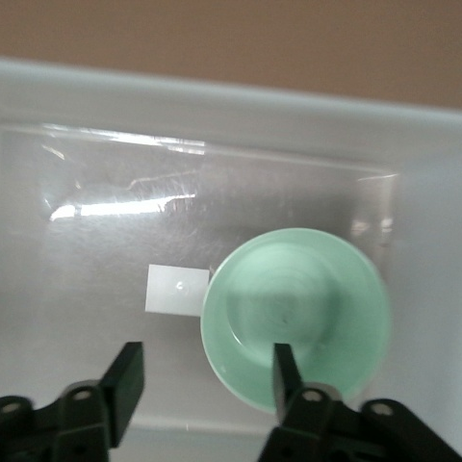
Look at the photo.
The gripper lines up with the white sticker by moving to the left.
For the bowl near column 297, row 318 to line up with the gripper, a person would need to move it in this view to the left.
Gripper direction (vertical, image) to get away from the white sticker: down.
